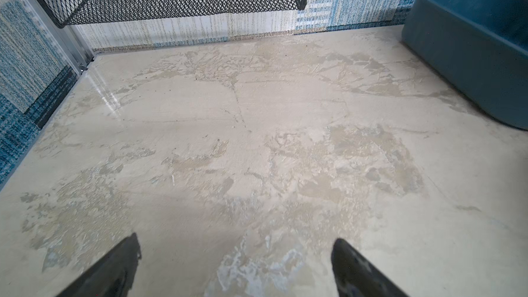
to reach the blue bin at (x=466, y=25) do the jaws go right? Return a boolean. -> True
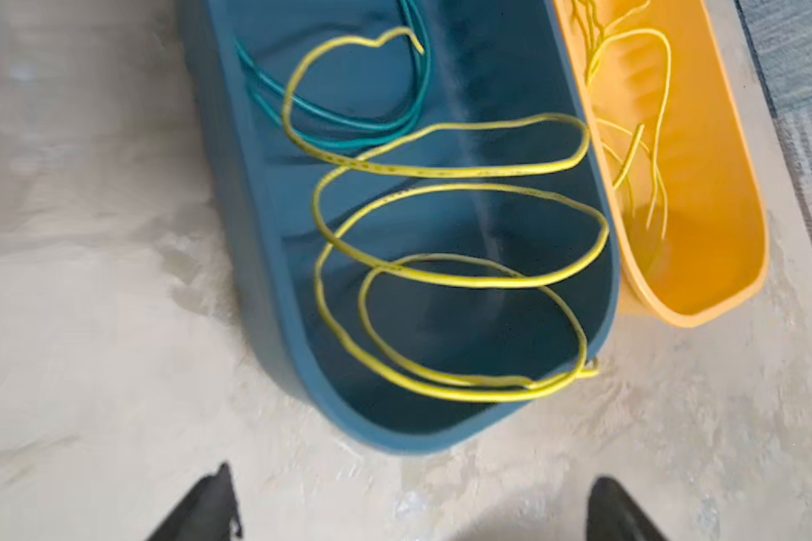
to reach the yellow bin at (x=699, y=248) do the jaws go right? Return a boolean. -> True
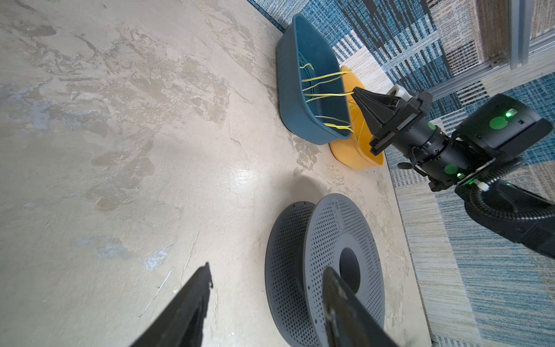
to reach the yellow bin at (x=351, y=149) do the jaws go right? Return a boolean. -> True
